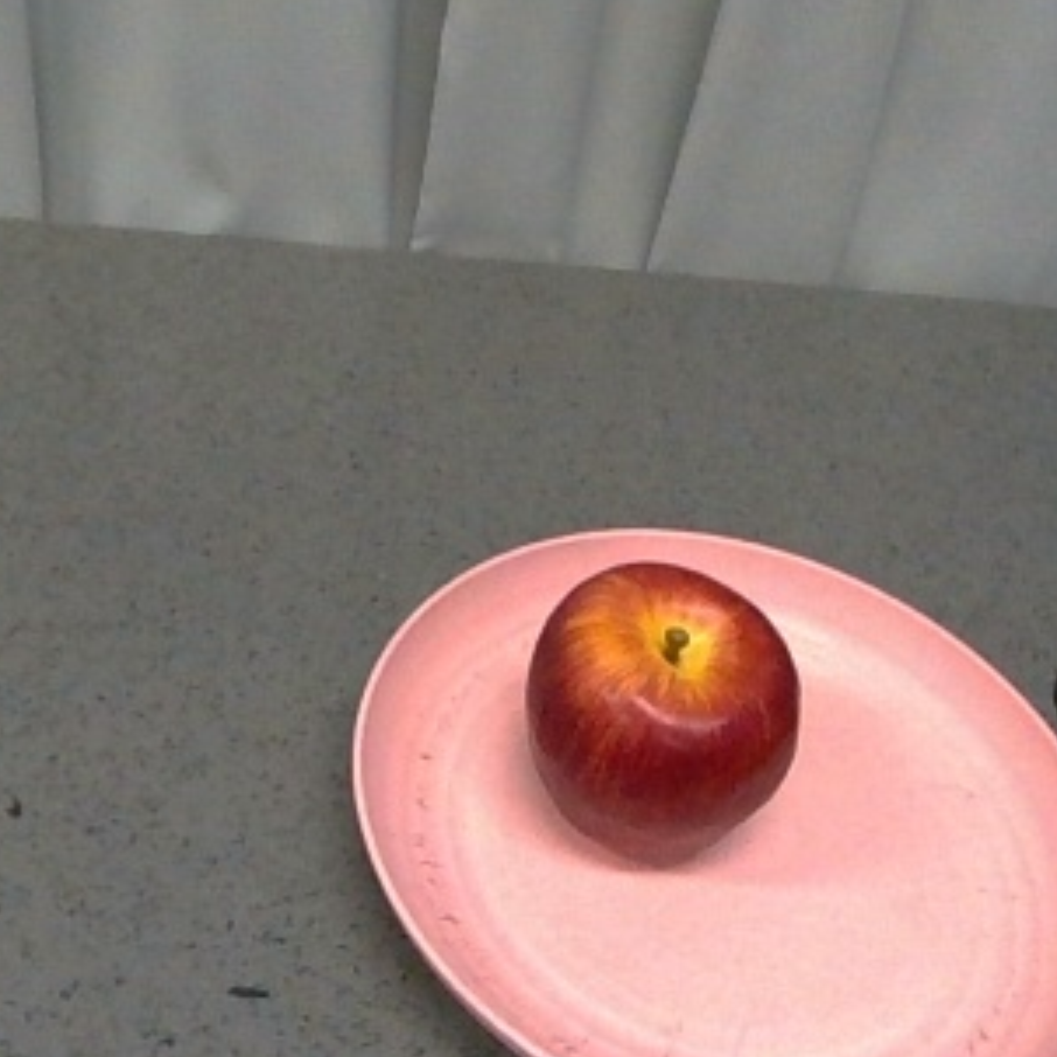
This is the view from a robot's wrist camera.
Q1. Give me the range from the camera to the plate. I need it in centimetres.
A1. about 39.5cm

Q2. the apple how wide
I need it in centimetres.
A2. about 7.8cm

